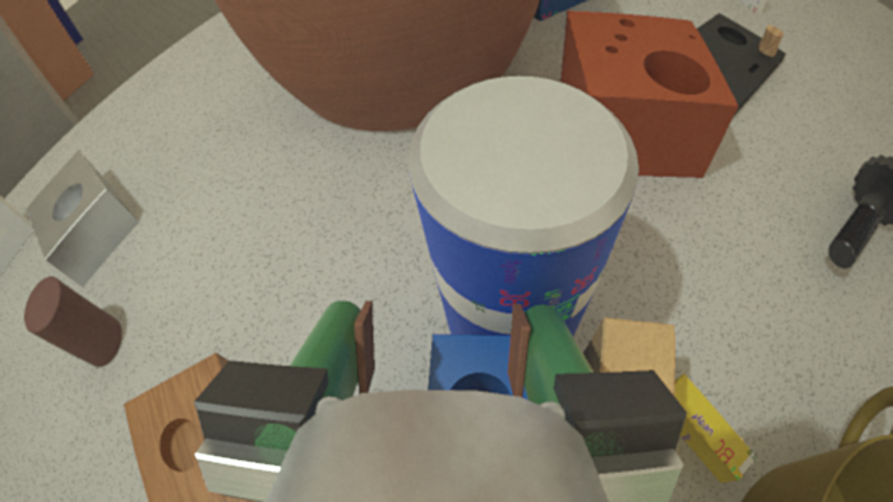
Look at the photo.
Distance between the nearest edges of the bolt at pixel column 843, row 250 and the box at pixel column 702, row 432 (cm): 12.7
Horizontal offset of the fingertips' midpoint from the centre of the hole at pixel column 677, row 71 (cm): 19.7
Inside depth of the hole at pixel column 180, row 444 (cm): 0.8
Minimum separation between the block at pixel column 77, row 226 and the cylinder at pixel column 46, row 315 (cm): 4.0
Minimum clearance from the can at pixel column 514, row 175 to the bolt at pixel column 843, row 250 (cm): 15.8
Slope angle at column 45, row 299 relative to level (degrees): 0
